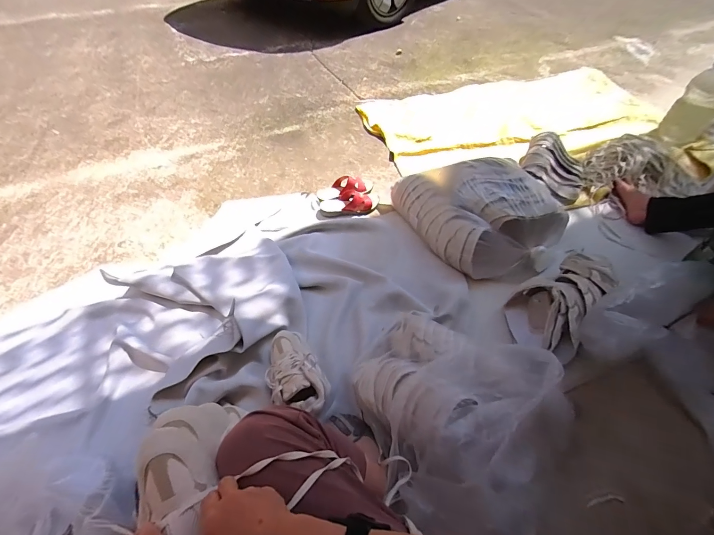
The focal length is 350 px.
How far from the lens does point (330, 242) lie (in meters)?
1.198

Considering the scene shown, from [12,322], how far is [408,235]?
1.293 meters

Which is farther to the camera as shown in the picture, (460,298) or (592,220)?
(592,220)

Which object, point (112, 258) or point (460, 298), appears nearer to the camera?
point (460, 298)

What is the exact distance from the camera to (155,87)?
2.131 meters

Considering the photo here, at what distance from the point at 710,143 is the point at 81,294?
8.977ft

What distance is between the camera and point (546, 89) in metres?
2.078

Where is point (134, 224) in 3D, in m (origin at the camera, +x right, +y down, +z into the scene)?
(-0.854, -0.164, 1.324)

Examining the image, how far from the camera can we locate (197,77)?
222.6 centimetres

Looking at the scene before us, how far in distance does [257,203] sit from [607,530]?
1.439 meters

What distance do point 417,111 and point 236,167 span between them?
1026mm

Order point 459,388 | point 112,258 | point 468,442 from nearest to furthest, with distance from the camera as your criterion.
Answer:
1. point 468,442
2. point 459,388
3. point 112,258

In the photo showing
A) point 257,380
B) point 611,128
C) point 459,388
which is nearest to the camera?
point 459,388

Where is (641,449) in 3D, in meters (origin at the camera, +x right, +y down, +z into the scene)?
(0.693, 0.444, 0.841)

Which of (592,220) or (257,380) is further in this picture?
(592,220)

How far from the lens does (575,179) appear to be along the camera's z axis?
1360 mm

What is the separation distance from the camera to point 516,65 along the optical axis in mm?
2404

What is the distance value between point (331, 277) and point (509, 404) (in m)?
0.628

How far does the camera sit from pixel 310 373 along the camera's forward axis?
2.669 ft

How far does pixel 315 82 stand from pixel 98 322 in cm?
181.0

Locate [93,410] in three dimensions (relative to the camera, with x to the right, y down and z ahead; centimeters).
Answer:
(-65.8, 35.8, 86.2)

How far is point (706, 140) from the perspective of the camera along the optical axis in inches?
66.91

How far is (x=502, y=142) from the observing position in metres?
1.688
